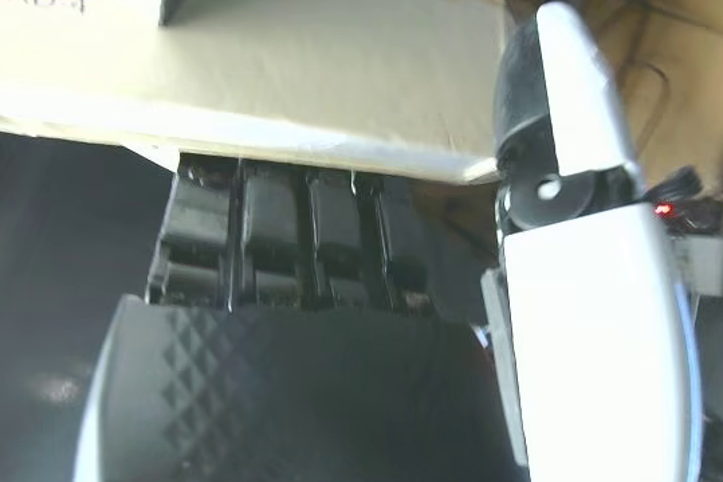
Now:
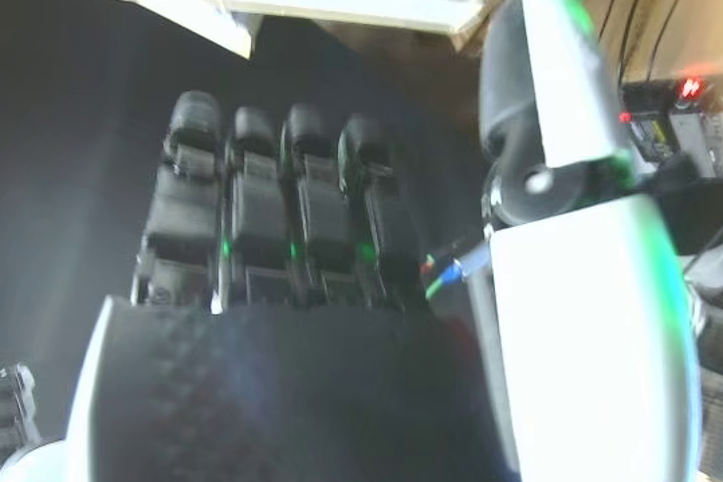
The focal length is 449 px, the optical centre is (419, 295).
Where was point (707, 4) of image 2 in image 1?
[673, 131]
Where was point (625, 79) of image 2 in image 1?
hidden
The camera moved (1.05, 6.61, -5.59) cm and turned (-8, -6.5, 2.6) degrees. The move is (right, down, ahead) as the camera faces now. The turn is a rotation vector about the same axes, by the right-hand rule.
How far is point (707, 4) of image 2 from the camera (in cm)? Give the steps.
In image 1: (673, 131)
Lens distortion: too large to triangulate
Depth by eye: about 54.6 cm
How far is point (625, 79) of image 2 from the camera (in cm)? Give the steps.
In image 1: hidden, so can't triangulate
Depth by eye: about 61.2 cm
